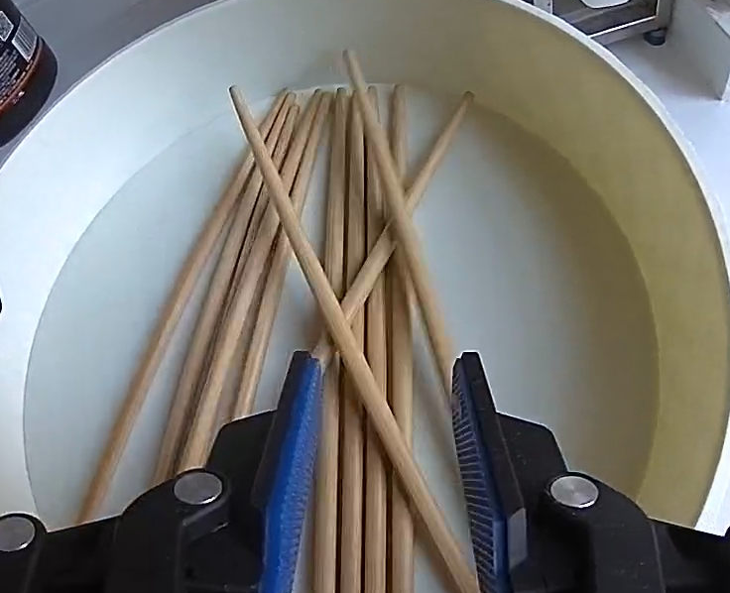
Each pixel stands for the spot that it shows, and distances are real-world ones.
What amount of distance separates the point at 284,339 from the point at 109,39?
0.999ft

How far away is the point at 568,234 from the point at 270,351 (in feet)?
0.40

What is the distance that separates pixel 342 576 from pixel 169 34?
22.9 centimetres

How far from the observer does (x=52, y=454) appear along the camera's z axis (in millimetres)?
233

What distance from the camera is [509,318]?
21.3 centimetres

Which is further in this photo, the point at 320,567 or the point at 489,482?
the point at 320,567

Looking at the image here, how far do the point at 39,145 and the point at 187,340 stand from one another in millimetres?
113

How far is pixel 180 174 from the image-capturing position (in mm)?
278

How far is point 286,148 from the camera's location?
0.26 meters

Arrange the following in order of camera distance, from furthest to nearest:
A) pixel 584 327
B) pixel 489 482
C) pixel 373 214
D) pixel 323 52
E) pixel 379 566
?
pixel 323 52 > pixel 373 214 > pixel 584 327 > pixel 379 566 > pixel 489 482

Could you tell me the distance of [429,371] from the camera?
8.31 inches

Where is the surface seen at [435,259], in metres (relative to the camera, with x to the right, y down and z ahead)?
(0.027, -0.014, 0.229)

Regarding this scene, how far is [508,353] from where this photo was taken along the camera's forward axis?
208 mm

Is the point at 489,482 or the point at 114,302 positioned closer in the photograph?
the point at 489,482

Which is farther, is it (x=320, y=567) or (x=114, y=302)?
(x=114, y=302)

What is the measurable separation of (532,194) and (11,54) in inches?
13.44

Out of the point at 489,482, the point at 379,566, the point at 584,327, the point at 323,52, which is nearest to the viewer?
the point at 489,482

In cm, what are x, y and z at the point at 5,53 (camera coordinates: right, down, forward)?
(-24.1, -15.4, 33.0)

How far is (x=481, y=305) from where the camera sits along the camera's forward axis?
21.7 cm

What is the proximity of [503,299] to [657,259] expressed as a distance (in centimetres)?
5.7

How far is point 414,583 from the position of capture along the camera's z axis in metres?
0.18

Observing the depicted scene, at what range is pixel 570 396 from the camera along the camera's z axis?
0.20m

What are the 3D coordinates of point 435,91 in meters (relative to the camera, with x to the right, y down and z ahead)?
(0.031, -0.090, 0.257)
